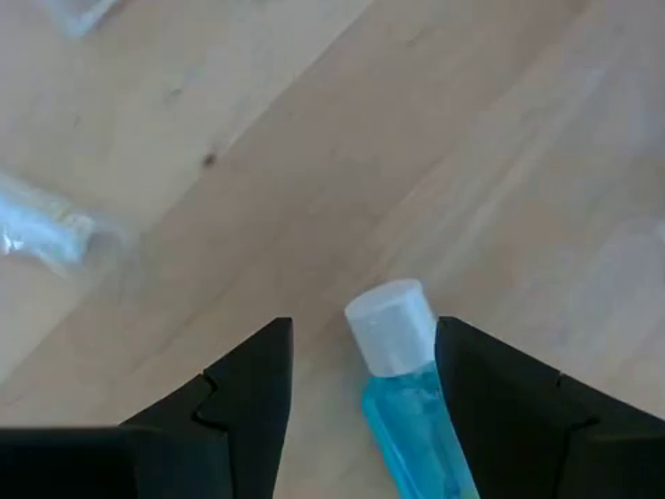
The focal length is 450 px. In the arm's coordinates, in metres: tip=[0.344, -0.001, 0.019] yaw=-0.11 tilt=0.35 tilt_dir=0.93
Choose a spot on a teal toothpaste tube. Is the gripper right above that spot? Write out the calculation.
Teal toothpaste tube: pixel (408, 388)
Spot straight below the gripper: (345, 318)
Offset right in the image ≈ 0.016 m
Offset up in the image ≈ -0.018 m
Image right, in the arm's axes = (cos(yaw), sin(yaw)) = (cos(-0.11), sin(-0.11)) = (0.994, -0.110)
Image up, in the arm's axes = (-sin(yaw), cos(yaw)) = (0.110, 0.994)
Move = offset right · image right + offset up · image up = 0.016 · (0.994, -0.110) + (-0.018) · (0.110, 0.994) = (0.014, -0.020) m
New position = tip + move = (0.344, -0.001) + (0.014, -0.020) = (0.358, -0.021) m
Distance to move = √(0.014² + (-0.020)²) = 0.024 m
Lined up (within 0.02 m)? 0.024 ≥ 0.02, so no
